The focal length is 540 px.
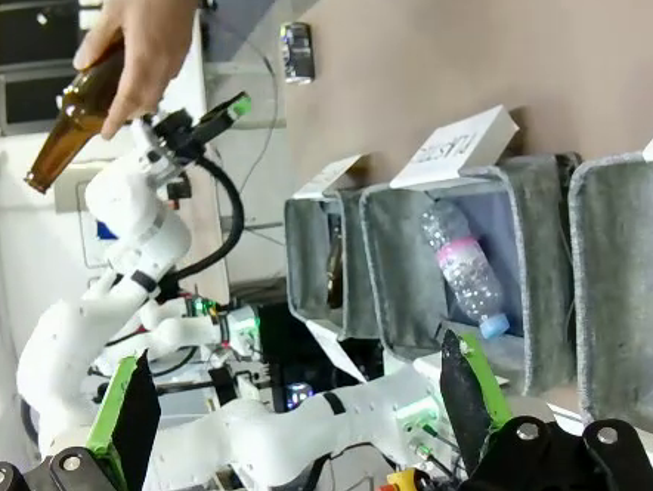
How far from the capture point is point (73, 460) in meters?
0.094

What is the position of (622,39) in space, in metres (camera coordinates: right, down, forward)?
(0.248, -0.166, 0.376)

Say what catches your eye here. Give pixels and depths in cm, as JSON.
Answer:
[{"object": "CAN basket", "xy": [613, 266], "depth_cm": 36.7}]

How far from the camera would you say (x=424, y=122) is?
679 mm

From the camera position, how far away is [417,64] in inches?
26.51

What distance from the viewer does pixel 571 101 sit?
0.448 m

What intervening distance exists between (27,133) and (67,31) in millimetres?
1024

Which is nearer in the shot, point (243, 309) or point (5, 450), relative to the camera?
point (243, 309)

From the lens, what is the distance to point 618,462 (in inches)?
3.38

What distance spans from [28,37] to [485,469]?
17.224 feet

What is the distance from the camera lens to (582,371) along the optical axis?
0.352m

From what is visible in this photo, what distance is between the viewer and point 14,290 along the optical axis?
13.520 feet

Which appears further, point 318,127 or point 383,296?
point 318,127

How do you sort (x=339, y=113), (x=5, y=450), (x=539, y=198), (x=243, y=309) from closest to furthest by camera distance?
(x=539, y=198)
(x=339, y=113)
(x=243, y=309)
(x=5, y=450)

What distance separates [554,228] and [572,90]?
12.9 cm

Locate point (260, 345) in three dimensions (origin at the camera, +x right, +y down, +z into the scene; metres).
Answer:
(-0.204, 0.317, 1.677)

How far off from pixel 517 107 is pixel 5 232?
15.224 feet

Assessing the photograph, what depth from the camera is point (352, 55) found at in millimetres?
839
